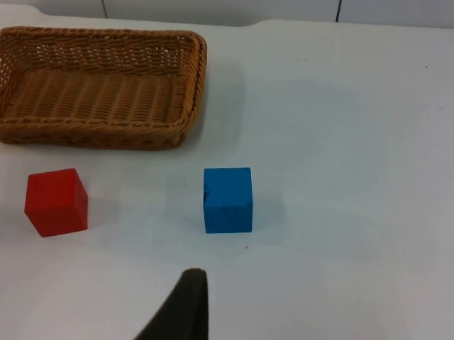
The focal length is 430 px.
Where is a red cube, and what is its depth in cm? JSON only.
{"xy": [57, 202], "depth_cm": 42.3}
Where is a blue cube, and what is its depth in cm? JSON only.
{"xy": [228, 200], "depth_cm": 42.2}
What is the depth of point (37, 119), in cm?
49.3
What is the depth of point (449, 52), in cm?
66.1
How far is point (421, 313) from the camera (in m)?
0.399
